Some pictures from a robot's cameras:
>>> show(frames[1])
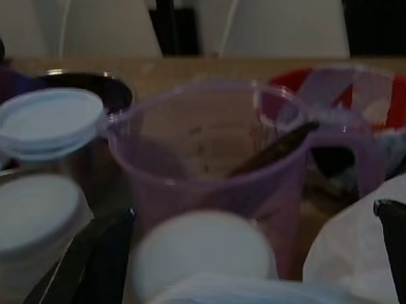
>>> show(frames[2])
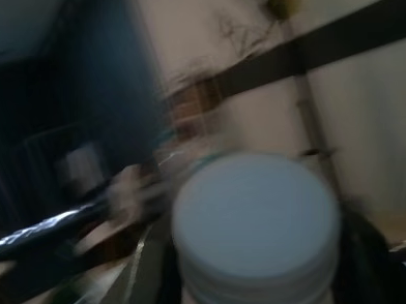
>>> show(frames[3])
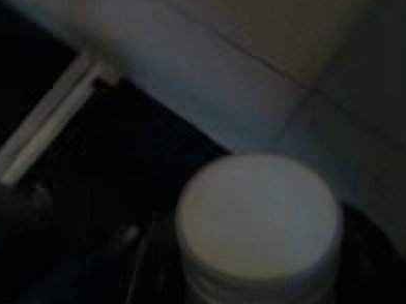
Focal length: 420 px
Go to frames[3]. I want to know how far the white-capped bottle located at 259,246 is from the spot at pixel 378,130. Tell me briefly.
approx 70.5cm
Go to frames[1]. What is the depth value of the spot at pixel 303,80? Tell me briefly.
43.3cm, roughly.
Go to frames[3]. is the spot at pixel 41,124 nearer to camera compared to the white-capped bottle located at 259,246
No
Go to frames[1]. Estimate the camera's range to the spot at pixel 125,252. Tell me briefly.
Looks like 9.7cm.
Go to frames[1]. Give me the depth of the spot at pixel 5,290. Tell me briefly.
Around 16.6cm.
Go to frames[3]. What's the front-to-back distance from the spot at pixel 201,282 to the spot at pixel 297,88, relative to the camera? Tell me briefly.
I'd say 67.1cm.
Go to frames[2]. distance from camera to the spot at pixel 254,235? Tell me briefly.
About 8.1cm.
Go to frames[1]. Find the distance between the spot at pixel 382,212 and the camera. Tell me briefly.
Looks like 10.5cm.
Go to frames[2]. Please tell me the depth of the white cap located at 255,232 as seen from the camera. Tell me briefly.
Close to 8.2cm.
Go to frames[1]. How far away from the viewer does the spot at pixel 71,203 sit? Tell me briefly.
Around 17.6cm.
